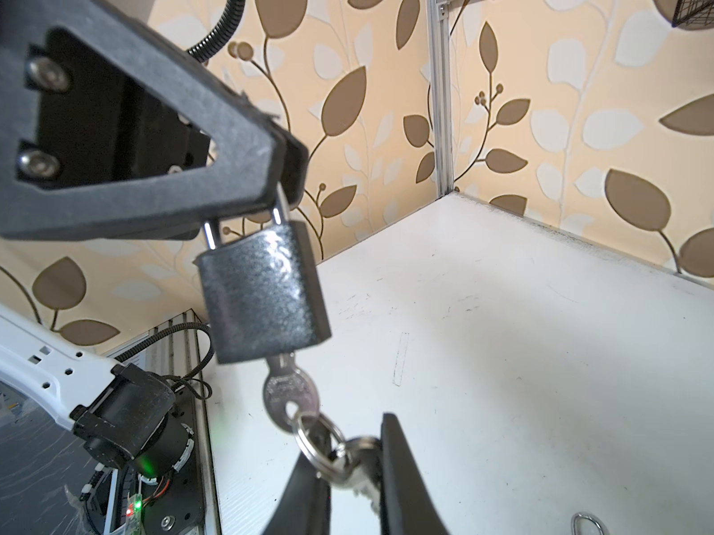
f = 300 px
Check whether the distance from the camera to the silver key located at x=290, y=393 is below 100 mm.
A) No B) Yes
B
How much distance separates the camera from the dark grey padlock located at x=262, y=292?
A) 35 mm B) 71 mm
B
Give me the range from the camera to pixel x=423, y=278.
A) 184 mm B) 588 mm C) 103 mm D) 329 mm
B
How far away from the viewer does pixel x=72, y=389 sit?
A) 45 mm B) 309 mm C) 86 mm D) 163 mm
B
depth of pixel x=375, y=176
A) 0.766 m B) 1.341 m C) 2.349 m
A
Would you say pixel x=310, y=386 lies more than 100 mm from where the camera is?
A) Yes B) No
B
